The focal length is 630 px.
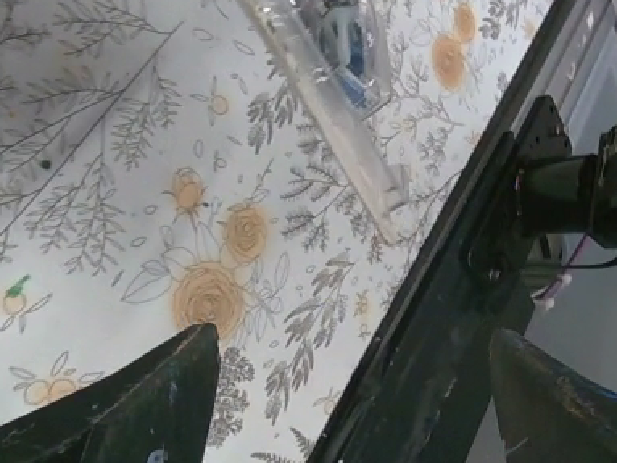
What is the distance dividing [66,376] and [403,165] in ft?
0.803

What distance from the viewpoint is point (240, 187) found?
0.325 meters

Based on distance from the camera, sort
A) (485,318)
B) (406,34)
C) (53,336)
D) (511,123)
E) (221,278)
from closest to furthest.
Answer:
(53,336)
(221,278)
(406,34)
(485,318)
(511,123)

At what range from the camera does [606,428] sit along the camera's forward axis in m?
0.082

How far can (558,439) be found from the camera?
94 millimetres

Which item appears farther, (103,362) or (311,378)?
(311,378)

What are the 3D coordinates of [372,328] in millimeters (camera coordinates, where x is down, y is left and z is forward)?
(60, -40, 390)

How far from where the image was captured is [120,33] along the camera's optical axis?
284 mm

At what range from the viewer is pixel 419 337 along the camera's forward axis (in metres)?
0.424

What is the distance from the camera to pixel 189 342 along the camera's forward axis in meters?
0.131

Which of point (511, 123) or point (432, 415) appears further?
point (511, 123)

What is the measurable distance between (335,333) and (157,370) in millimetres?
262

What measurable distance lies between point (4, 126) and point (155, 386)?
182mm

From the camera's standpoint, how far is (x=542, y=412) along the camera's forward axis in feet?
0.338

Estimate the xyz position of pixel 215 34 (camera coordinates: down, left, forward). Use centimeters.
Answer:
(-9.6, 4.5, 31.8)

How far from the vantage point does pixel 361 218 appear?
0.386 metres

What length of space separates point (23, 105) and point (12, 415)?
0.120 metres

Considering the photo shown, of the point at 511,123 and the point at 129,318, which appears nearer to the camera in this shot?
the point at 129,318

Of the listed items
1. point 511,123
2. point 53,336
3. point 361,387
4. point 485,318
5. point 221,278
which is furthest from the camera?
point 511,123

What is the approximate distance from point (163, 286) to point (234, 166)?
0.232 feet

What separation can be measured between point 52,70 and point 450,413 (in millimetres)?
336

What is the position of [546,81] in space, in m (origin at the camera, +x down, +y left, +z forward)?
(-0.135, -0.215, 0.560)

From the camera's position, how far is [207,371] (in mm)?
140
